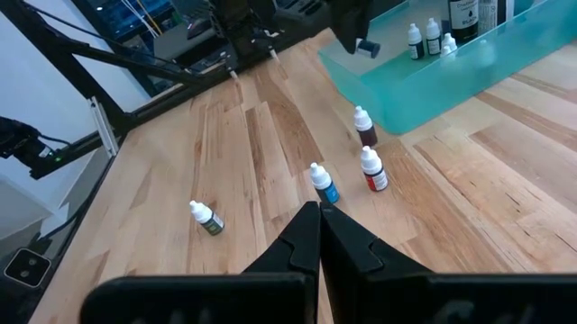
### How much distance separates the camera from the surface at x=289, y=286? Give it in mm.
approx. 34mm

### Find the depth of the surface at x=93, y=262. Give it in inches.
approx. 15.1in

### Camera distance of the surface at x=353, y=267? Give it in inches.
approx. 2.5in

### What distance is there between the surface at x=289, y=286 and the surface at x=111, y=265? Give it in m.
approx. 0.418m

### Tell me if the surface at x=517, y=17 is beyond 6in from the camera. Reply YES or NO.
YES

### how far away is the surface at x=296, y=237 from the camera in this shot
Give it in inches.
approx. 2.9in

